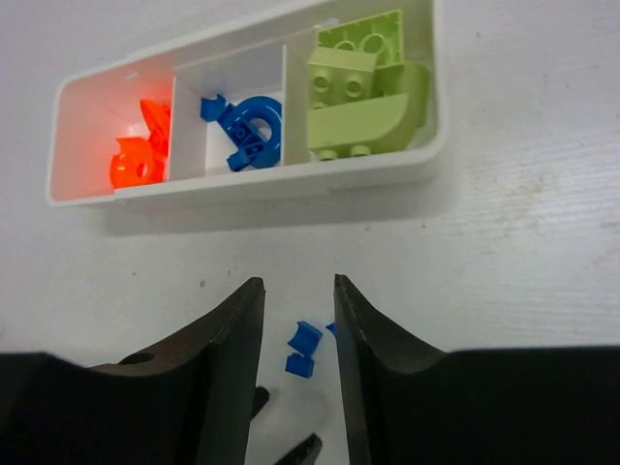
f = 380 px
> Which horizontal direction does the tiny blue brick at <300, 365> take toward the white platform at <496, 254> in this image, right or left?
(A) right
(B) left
(A)
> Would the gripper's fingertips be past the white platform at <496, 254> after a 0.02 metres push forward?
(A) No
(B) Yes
(A)
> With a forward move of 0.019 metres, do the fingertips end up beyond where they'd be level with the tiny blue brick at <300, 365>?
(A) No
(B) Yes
(B)
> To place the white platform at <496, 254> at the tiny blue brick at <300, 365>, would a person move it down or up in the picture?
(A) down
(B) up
(A)
